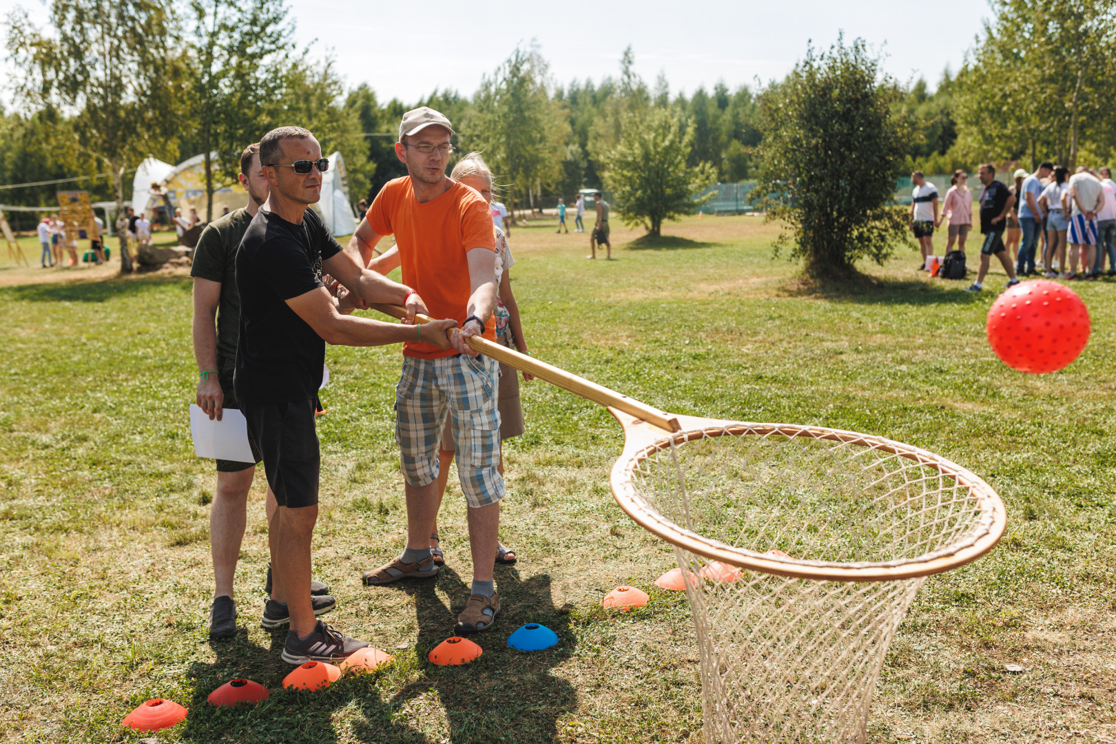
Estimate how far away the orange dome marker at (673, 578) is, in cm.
385.7
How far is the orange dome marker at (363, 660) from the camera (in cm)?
327.3
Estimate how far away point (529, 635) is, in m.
3.398
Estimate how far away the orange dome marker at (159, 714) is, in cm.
290.4
